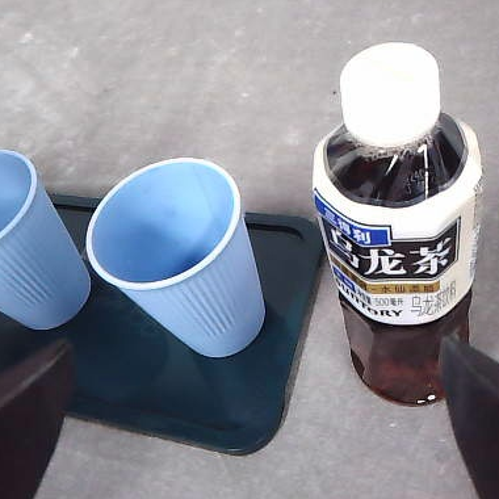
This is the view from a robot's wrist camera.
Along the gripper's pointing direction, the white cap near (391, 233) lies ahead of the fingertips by 8cm.
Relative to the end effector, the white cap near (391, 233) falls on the right.
